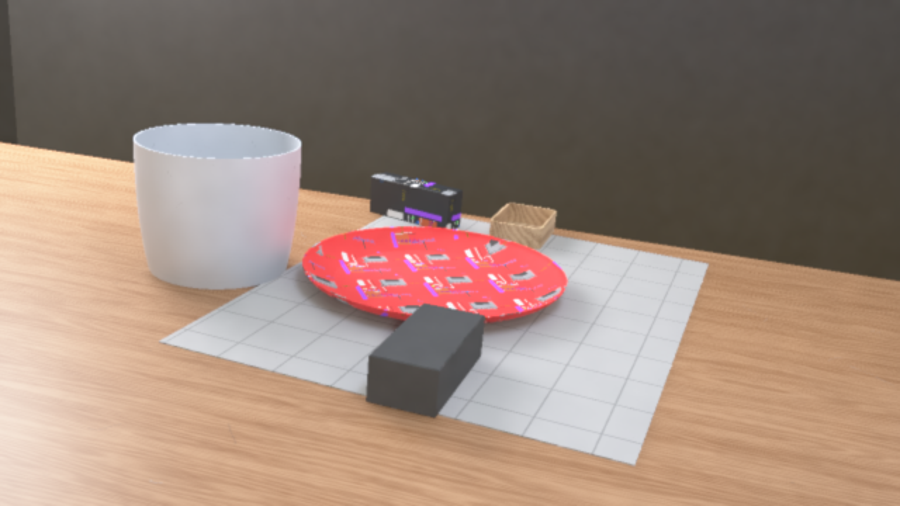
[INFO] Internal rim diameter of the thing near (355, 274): 20.6 centimeters
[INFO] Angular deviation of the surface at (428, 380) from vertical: 0°
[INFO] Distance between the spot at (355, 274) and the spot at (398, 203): 17.2 centimeters
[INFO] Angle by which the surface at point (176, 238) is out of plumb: 6°
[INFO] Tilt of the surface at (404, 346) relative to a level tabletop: 0°
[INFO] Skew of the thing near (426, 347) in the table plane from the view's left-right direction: 72°
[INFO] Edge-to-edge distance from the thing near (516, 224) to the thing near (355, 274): 3.2 centimeters
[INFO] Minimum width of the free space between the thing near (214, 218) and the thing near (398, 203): 15.2 centimeters
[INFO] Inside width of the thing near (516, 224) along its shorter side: 4.6 centimeters
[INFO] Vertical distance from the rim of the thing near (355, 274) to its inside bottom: 1.4 centimeters
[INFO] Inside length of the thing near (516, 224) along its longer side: 7.1 centimeters
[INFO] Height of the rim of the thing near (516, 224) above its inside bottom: 1.8 centimeters
